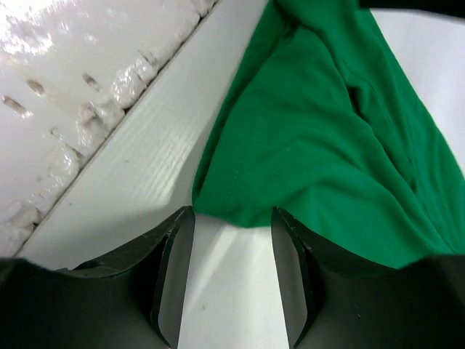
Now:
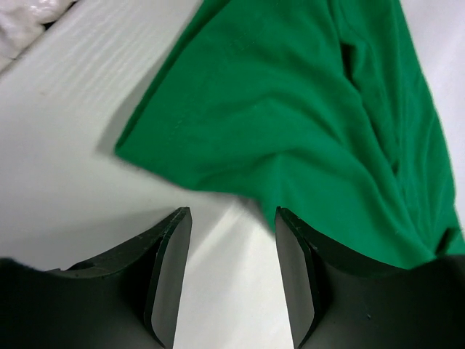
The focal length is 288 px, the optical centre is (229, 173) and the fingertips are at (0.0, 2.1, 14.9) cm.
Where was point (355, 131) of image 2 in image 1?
[372, 158]
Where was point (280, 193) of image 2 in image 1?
[317, 221]
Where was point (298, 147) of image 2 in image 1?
[326, 178]
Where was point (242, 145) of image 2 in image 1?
[281, 184]
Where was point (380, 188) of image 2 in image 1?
[403, 206]
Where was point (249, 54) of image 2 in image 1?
[277, 108]
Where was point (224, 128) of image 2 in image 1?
[267, 171]
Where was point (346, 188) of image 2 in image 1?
[373, 210]
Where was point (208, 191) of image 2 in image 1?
[258, 227]
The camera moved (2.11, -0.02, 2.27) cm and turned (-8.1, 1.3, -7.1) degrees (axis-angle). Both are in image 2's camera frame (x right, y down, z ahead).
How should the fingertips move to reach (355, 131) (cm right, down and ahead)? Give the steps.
In image 1: (372, 158)
Lens distortion: small
Without the rotation = (372, 158) rotated by (8.1, -1.3, 7.1) degrees = (369, 135)
Shift in x = 369 − 355 = 14 px
Pixels from centre = 369 − 229 = 140 px
Depth = (focal length × move right − pixels from centre × move ahead) / shift = (288 × 2.11 − 140 × 2.27) / 14 = (607.68 − 317.8) / 14 = 289.88 / 14 = 20.7 cm
Right of the camera = (x − centre x) × depth / focal length = (355 − 229) × 20.7 / 288 = 9.1 cm
Down from the camera = (y − centre y) × depth / focal length = (131 − 173) × 20.7 / 288 = -3.0 cm
Offset = (right, down, depth) − fingertips = (9.1, -3.0, 20.7) − (0.0, 2.1, 14.9) = (9.1, -5.1, 5.8) cm
Between the fingers? no
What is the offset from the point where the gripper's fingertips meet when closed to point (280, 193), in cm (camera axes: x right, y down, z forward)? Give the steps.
In image 1: (317, 221)
Lens distortion: small
Without the rotation = (317, 221) rotated by (8.1, -1.3, 7.1) degrees = (305, 190)
Shift in x = 305 − 280 = 25 px
Pixels from centre = 305 − 229 = 76 px
Depth = (focal length × move right − pixels from centre × move ahead) / shift = (288 × 2.11 − 76 × 2.27) / 25 = (607.68 − 172.52) / 25 = 435.16 / 25 = 17.4 cm
Right of the camera = (x − centre x) × depth / focal length = (280 − 229) × 17.4 / 288 = 3.1 cm
Down from the camera = (y − centre y) × depth / focal length = (193 − 173) × 17.4 / 288 = 1.2 cm
Offset = (right, down, depth) − fingertips = (3.1, 1.2, 17.4) − (0.0, 2.1, 14.9) = (3.1, -0.9, 2.5) cm
Between the fingers? no
